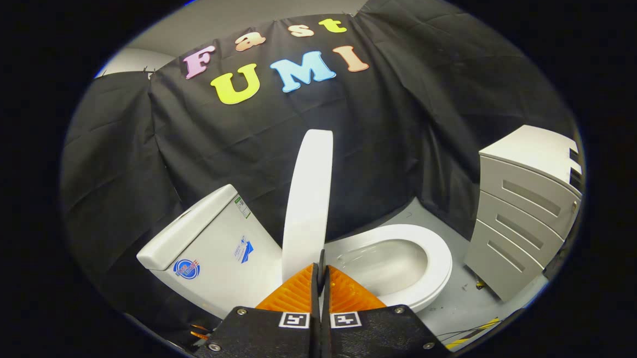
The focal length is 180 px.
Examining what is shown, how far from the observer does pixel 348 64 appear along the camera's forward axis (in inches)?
38.02

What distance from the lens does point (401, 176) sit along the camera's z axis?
3.956 ft

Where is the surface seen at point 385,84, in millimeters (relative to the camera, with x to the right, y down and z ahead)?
(465, -771, 1002)

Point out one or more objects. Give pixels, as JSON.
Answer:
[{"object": "toilet lid", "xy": [309, 196]}, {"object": "seat", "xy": [425, 254]}]

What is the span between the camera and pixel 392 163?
1.17 metres

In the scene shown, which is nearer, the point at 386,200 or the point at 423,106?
the point at 423,106

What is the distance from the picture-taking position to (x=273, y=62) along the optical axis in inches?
35.78

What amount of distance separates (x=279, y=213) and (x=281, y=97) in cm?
85.8

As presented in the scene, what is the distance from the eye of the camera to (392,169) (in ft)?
3.88

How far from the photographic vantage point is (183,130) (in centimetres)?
83.7

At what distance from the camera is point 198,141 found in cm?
89.1

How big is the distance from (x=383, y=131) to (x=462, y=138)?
550 millimetres

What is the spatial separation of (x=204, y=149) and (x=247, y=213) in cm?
73.6

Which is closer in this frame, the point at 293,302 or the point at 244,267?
the point at 293,302

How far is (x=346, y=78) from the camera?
39.00 inches

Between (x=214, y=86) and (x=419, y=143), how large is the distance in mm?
1490

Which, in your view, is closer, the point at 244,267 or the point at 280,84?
the point at 244,267

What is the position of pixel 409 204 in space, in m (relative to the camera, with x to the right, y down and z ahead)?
(0.737, 0.232, 1.284)
